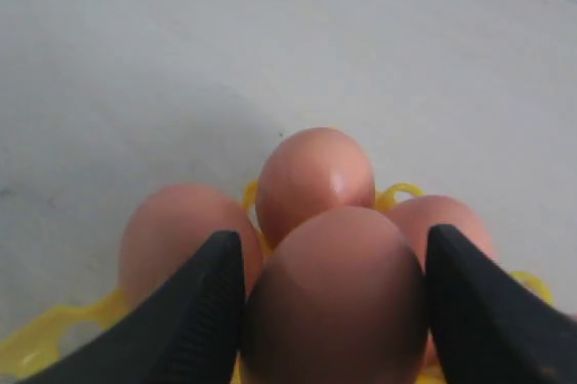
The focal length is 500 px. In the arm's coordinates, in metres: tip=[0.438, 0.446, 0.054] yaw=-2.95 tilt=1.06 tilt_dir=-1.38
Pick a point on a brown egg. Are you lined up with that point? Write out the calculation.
Brown egg: at (338, 293)
Where the gripper would land if lowered straight down: (332, 267)
Error right in the image ≈ 0.001 m
Error up in the image ≈ -0.012 m
Image right, in the arm's axes = (cos(yaw), sin(yaw)) = (cos(-2.95), sin(-2.95)) = (-0.982, -0.190)
Image up, in the arm's axes = (-sin(yaw), cos(yaw)) = (0.190, -0.982)
Move = error right * image right + error up * image up = 0.001 * (-0.982, -0.190) + (-0.012) * (0.190, -0.982) = (-0.003, 0.012) m
Goal = tip + move = (0.438, 0.446) + (-0.003, 0.012) = (0.435, 0.458) m
Length of the move = sqrt((-0.003)^2 + 0.012^2) = 0.012 m
Lined up (within 0.02 m)? 0.012 < 0.02, so yes
